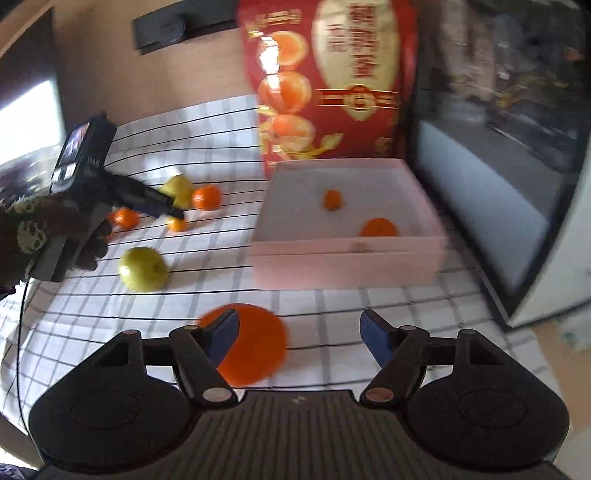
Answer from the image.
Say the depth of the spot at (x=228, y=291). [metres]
0.311 metres
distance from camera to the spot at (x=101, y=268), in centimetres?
36.4 centimetres
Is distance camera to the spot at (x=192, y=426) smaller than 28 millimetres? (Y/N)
N
